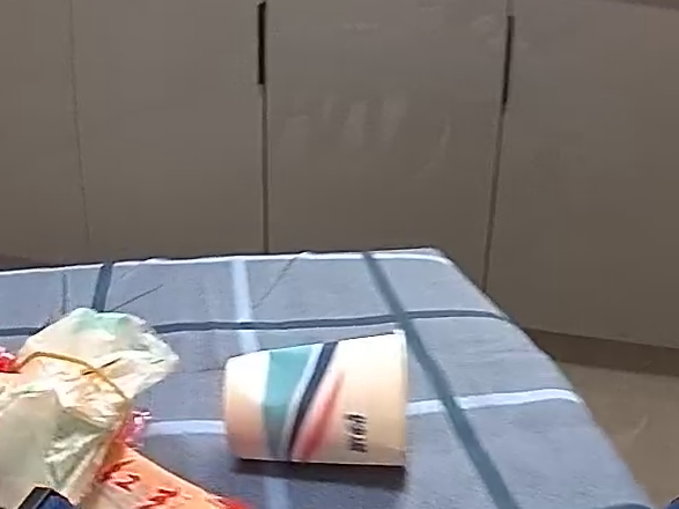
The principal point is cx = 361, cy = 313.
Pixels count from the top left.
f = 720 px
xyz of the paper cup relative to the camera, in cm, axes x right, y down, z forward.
(-1.7, 4.7, 32.5)
